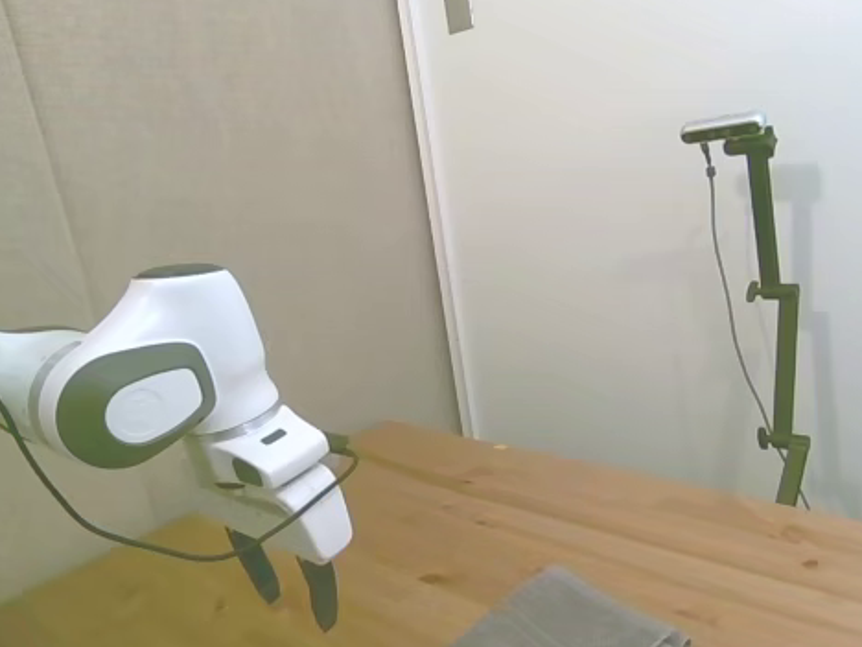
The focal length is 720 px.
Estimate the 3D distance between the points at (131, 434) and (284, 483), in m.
0.12
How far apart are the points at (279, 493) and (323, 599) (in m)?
0.14
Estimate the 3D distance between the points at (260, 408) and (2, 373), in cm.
19.1
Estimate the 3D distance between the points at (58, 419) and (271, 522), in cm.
19.7
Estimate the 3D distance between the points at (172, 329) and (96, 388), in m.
0.07
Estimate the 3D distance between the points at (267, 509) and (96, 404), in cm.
18.2
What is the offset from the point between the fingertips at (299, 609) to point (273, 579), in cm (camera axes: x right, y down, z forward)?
-3.2, -2.2, 2.1
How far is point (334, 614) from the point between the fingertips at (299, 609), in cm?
5.0
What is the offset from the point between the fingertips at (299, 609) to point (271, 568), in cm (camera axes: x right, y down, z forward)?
-3.3, -3.4, 1.9
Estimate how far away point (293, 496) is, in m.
0.58
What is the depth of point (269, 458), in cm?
58.2
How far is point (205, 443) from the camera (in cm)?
59.6
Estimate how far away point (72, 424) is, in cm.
49.6
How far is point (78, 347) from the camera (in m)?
0.53
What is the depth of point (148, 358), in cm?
52.2
